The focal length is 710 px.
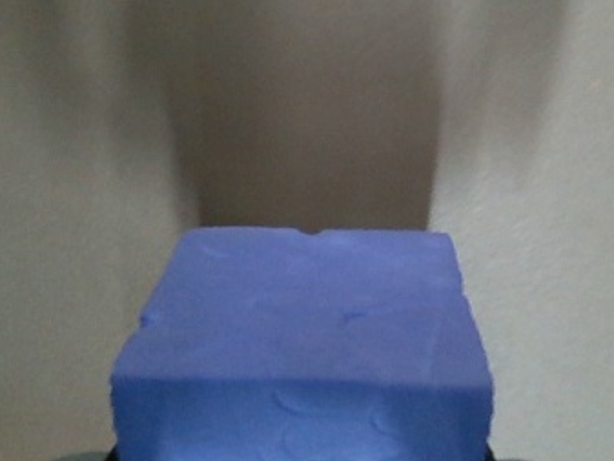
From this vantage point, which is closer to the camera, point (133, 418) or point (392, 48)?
point (133, 418)

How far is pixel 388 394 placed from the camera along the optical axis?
11.1cm

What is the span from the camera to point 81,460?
129 mm

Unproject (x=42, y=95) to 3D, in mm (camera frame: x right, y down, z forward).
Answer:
(-68, -35, 185)

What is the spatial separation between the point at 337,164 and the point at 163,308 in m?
0.072

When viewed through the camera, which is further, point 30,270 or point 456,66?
point 30,270

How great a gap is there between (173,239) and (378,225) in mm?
57

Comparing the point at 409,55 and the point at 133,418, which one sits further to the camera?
the point at 409,55

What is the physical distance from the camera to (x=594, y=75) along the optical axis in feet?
0.544

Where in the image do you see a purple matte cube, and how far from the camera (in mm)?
(305, 414), 112 mm

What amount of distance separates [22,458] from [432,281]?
17.3cm

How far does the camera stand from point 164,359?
0.115 metres

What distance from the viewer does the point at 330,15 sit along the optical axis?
0.167m

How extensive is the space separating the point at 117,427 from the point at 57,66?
4.06 inches

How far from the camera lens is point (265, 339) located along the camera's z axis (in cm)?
12.1

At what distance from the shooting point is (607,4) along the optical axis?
0.158 meters

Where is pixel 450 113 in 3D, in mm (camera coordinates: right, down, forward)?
(36, -29, 175)

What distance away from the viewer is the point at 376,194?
7.38 inches
